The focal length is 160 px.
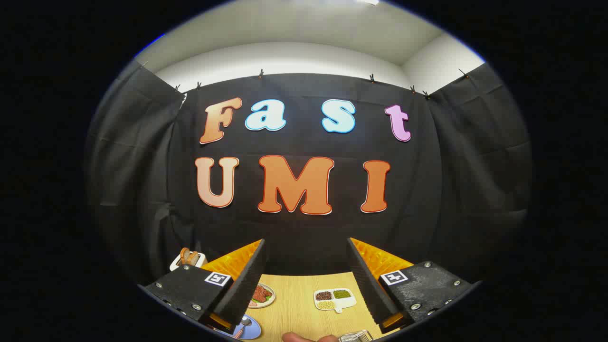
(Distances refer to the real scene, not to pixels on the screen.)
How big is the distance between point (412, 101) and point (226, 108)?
1193 mm

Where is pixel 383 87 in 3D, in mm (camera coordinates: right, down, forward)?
(483, -661, 753)

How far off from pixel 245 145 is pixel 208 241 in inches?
26.52

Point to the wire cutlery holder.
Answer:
(356, 337)

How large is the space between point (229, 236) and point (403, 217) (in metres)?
0.94

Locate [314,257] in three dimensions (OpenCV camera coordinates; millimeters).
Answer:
(32, 465, 689)

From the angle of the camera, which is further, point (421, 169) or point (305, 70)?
point (305, 70)

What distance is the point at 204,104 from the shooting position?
74.6 cm

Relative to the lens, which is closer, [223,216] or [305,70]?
[223,216]

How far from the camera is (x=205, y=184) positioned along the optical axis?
716mm

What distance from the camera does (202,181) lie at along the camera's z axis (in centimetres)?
71.7

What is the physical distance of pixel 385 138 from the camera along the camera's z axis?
0.72m

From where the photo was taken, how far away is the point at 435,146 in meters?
0.72

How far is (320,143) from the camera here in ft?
2.37

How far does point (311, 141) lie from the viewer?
2.367 ft

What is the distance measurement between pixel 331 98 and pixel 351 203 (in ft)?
2.10

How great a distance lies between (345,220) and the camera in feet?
2.30

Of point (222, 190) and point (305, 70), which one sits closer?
point (222, 190)

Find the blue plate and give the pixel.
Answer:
[250,330]
